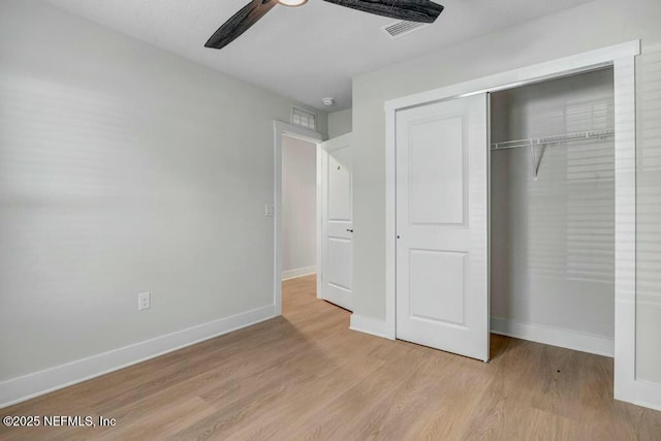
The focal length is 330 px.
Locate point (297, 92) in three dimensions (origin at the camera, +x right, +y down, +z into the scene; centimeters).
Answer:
(-35, -138, 353)

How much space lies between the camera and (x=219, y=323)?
3.01 m

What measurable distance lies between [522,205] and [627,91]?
3.88 ft

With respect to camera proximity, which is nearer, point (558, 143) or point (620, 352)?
point (620, 352)

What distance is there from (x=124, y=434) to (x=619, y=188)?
3.02m

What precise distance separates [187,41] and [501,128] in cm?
276

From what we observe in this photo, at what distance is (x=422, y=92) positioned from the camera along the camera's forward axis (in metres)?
2.73

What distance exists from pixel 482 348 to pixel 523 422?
0.72m

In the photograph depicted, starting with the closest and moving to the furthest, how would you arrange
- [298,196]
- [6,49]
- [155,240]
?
1. [6,49]
2. [155,240]
3. [298,196]

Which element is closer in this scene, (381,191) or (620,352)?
(620,352)

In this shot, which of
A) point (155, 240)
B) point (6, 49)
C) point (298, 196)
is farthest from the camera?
point (298, 196)

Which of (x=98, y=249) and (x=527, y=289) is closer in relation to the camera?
(x=98, y=249)

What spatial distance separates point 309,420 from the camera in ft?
5.74

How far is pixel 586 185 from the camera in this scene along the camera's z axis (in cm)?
262

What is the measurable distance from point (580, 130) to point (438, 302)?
5.86ft

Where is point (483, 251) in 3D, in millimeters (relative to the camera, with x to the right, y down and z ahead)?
(1141, 231, 2443)

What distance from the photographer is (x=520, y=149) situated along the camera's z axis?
9.62ft

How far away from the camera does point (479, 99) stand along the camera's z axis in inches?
96.5

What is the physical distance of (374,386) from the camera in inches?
82.4

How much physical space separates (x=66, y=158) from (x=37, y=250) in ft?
1.97

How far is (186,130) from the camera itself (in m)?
2.76

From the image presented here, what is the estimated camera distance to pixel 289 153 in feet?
18.5

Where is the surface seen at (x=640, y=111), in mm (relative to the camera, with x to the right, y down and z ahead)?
(1792, -632, 1896)
